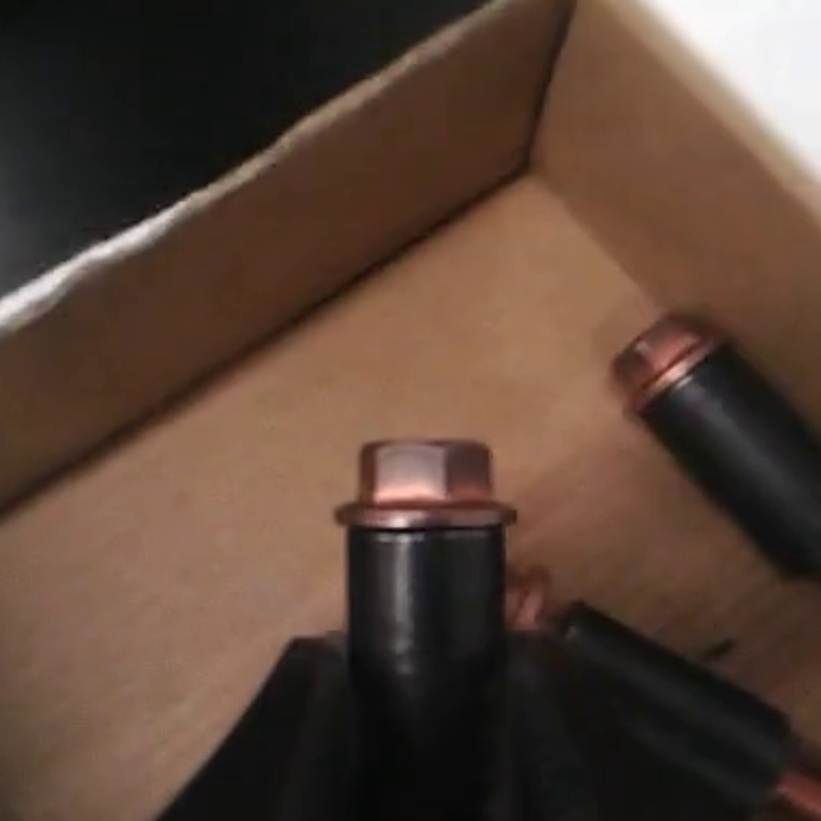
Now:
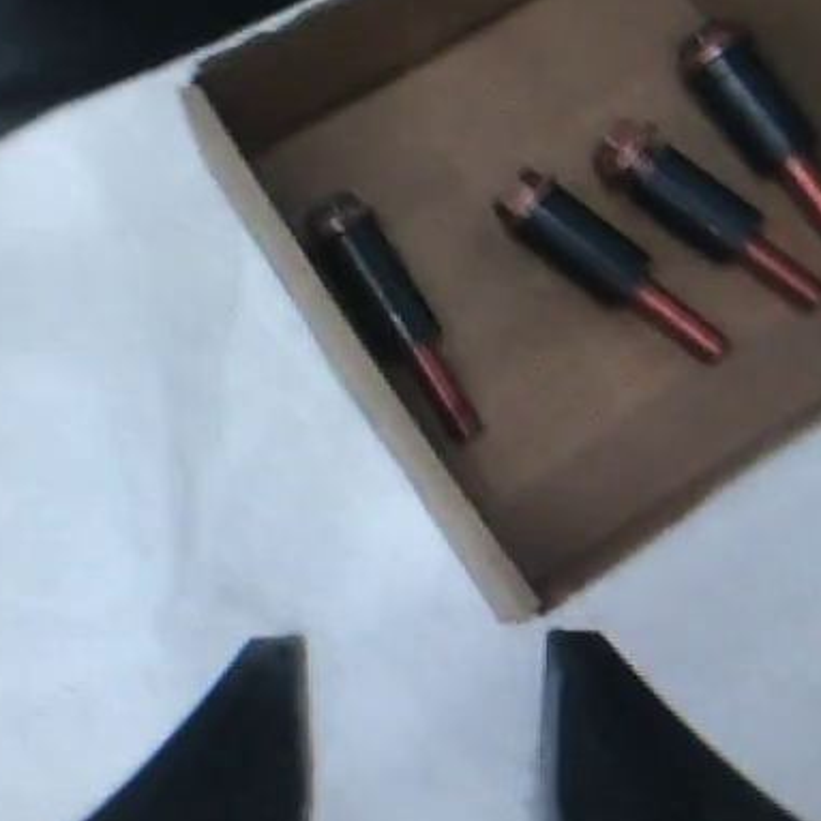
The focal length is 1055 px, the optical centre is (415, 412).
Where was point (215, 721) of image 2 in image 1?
on the gripper
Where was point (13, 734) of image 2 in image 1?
out of view
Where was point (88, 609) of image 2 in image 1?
out of view
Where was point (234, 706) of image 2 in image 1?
on the gripper
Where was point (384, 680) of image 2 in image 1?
out of view
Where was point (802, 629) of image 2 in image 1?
out of view
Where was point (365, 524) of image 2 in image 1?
out of view
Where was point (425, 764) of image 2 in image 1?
out of view
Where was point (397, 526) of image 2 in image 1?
out of view
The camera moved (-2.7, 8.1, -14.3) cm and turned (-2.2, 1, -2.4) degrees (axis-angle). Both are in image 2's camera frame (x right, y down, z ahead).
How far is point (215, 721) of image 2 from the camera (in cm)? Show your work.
Same point in image 1: it moves with the camera, so can't triangulate
Estimated depth ≈ 9.4 cm
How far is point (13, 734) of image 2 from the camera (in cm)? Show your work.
Same point in image 1: out of view, so can't triangulate
Estimated depth ≈ 26.7 cm
